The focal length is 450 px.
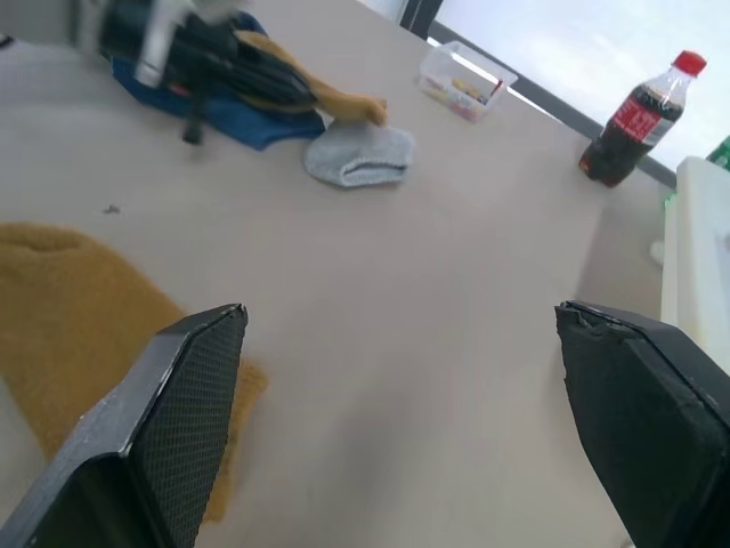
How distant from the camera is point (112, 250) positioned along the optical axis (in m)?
0.228

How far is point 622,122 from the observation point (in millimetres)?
503

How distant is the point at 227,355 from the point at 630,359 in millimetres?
73

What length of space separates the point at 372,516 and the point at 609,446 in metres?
0.148

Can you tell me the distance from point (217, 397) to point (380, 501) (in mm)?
148

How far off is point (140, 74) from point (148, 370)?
0.276 metres

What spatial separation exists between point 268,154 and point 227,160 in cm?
3.6

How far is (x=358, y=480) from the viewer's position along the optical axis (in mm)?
207

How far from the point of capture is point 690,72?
1.517 ft

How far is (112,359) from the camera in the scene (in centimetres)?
19.2

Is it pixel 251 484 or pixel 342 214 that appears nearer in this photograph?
pixel 251 484

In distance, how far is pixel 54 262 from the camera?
0.208m

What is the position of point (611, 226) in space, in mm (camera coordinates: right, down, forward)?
(279, -54, 488)

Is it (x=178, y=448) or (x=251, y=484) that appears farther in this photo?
(x=251, y=484)

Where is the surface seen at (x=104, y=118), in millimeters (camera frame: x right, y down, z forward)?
(-180, -112, 319)

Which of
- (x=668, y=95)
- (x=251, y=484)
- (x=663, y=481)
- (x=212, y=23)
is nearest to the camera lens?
(x=663, y=481)

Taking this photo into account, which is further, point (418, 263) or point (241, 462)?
point (418, 263)

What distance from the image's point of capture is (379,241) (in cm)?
33.3

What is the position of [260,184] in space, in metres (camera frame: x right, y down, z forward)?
(-0.070, -0.067, 0.330)

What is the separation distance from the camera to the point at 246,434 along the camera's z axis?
20.3 centimetres

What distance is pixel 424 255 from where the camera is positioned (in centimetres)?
34.0

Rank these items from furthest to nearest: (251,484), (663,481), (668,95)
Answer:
(668,95) → (251,484) → (663,481)

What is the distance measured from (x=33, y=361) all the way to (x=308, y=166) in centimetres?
23.3
